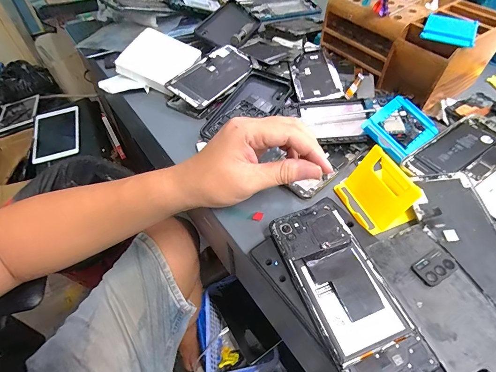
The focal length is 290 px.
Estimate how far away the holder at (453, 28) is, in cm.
36.4
